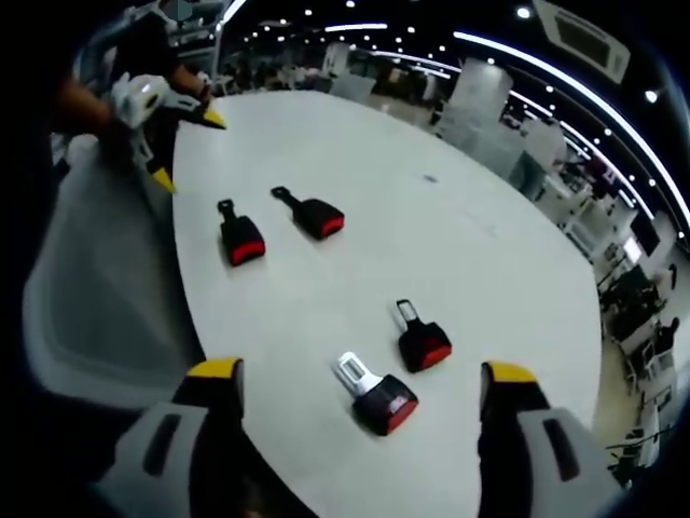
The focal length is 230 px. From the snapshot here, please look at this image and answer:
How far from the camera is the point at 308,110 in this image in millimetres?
911

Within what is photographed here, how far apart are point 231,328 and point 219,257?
4.21 inches

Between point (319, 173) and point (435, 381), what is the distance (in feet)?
1.446

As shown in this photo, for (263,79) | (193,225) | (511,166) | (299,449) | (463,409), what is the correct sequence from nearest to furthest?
1. (299,449)
2. (463,409)
3. (193,225)
4. (511,166)
5. (263,79)

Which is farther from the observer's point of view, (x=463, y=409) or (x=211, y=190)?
(x=211, y=190)

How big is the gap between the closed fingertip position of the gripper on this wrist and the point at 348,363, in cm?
10.0

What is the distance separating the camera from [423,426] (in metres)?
0.181

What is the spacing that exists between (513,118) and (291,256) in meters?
5.729

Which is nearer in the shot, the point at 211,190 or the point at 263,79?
the point at 211,190

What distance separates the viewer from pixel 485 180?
75.0cm

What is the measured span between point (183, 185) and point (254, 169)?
16.2 centimetres

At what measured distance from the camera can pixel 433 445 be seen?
0.168 meters

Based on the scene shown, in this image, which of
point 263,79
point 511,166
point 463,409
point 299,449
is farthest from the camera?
point 263,79

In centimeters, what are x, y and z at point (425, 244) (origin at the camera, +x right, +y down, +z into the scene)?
(12.4, -3.3, 37.2)

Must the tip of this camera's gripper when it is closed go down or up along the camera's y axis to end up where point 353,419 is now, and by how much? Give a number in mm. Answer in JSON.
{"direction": "down", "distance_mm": 84}

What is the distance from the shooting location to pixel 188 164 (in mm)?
415

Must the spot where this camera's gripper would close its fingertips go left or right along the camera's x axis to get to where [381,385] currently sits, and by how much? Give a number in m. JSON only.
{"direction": "right", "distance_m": 0.022}

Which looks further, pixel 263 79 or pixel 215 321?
pixel 263 79

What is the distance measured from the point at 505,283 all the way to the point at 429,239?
0.171 m

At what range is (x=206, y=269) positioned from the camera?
25.0 cm

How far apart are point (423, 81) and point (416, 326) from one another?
582.7 cm

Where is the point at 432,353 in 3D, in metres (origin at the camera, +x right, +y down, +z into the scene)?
(0.083, 0.093, 0.213)

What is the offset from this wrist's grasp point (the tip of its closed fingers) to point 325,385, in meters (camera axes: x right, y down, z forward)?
(-0.030, 0.056, 0.071)

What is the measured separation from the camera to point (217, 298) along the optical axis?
23.0 centimetres

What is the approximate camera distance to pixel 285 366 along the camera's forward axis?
7.91 inches

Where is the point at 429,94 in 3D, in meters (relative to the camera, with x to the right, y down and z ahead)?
(1.800, -3.952, 4.005)

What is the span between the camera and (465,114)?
1020mm
